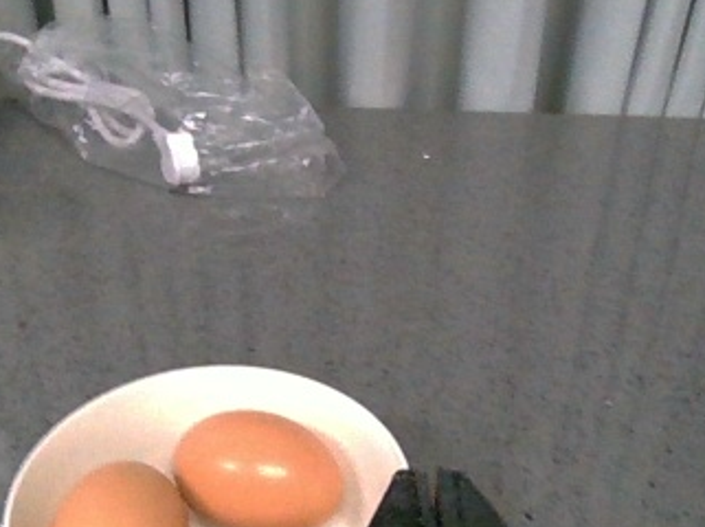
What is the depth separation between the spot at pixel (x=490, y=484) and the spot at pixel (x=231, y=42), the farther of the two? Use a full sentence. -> Measured from the camera, the spot at pixel (x=231, y=42) sits behind the spot at pixel (x=490, y=484) by 31.4 centimeters.
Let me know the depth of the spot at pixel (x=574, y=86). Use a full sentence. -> The distance from the camera to the spot at pixel (x=574, y=86) is 67.1 centimeters.
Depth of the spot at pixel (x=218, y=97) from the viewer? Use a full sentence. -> The distance from the camera to the spot at pixel (x=218, y=97) is 51.9 centimeters.
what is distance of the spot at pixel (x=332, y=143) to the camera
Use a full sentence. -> The camera is separated from the spot at pixel (x=332, y=143) by 54.7 centimeters.
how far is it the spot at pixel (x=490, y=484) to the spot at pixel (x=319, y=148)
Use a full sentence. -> The distance from the spot at pixel (x=490, y=484) to the spot at pixel (x=319, y=148) is 27.2 centimeters.
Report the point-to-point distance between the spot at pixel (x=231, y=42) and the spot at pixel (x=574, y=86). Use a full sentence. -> The 3D distance between the spot at pixel (x=231, y=42) and the spot at pixel (x=574, y=86) comes to 25.9 centimeters.
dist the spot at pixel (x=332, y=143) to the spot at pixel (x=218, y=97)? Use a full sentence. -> The spot at pixel (x=218, y=97) lies at a distance from the spot at pixel (x=332, y=143) of about 7.6 centimeters.
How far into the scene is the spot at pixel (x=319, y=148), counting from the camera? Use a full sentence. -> In camera coordinates, the spot at pixel (x=319, y=148) has a depth of 53.7 centimeters.
